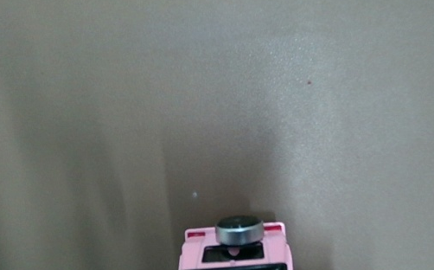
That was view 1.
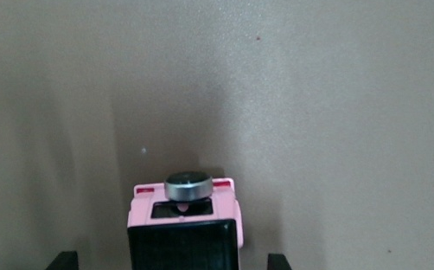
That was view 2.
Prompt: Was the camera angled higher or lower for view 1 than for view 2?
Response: higher

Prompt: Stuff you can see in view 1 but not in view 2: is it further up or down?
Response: up

